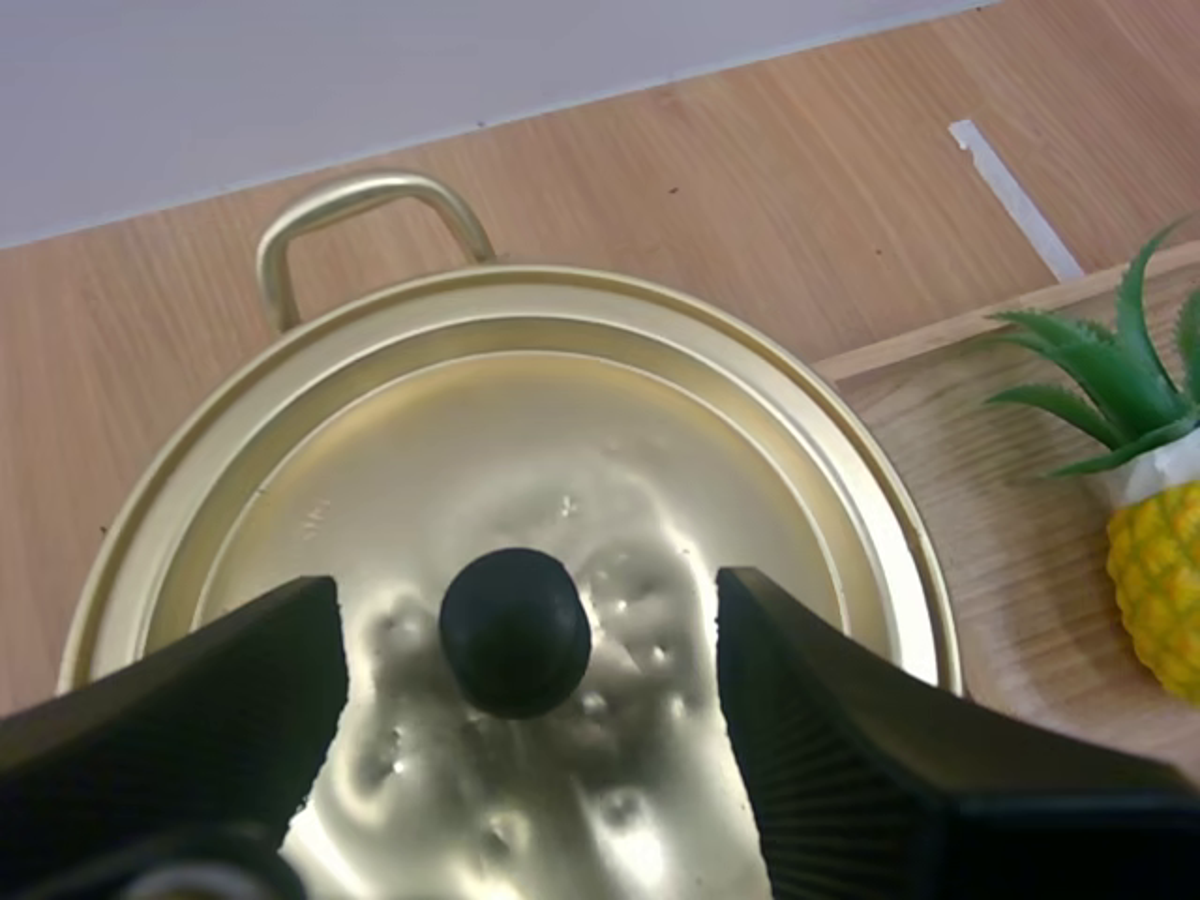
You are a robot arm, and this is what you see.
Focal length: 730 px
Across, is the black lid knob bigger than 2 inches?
No.
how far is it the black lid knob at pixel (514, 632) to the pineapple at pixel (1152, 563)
It comes to 6.6 inches.
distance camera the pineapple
Roughly 7.3 inches.
